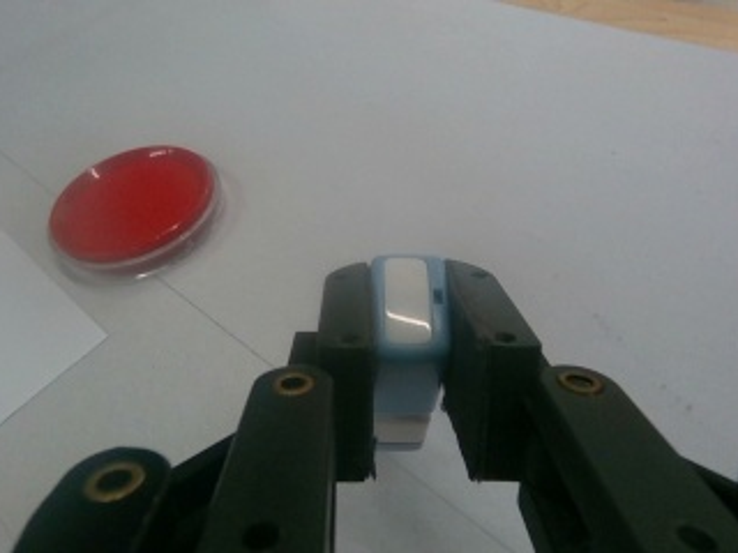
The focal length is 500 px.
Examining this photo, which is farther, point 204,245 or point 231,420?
point 204,245

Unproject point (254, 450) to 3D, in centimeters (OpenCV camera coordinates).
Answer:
(-1.3, 2.0, 5.7)

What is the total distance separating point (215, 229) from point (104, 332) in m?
0.065

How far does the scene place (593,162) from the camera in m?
0.238

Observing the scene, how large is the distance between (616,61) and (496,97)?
0.258ft

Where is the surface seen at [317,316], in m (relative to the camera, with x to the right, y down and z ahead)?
(-0.020, 0.016, 0.196)

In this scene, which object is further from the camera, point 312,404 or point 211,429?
point 211,429

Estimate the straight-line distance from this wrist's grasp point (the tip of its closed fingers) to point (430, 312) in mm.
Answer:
21

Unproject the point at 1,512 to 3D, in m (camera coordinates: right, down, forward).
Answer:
(-0.119, 0.076, 0.158)

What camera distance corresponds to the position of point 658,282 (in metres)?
0.192

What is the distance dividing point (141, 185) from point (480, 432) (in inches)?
8.46

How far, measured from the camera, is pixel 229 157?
10.51 inches

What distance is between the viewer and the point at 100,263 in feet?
0.679

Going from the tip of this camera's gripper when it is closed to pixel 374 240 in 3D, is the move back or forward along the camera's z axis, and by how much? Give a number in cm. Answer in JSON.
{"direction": "forward", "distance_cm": 10.6}

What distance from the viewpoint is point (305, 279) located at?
208 mm

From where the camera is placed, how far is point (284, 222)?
23.1 cm

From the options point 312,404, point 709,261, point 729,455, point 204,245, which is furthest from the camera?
point 204,245

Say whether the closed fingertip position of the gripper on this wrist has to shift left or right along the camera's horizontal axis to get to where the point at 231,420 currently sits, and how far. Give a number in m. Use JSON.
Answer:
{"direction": "left", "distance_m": 0.054}

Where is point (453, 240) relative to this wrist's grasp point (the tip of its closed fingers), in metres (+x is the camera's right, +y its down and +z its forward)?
(0.029, -0.022, 0.102)

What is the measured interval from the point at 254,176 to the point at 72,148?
0.122 metres

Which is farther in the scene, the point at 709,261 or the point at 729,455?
the point at 709,261

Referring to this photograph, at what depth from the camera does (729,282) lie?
19.0 centimetres

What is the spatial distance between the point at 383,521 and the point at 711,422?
0.107 metres

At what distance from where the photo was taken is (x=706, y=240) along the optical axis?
0.666 feet

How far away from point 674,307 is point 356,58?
0.237 meters

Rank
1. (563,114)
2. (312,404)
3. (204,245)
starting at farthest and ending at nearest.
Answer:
(563,114), (204,245), (312,404)

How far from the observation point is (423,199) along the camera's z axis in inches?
9.14
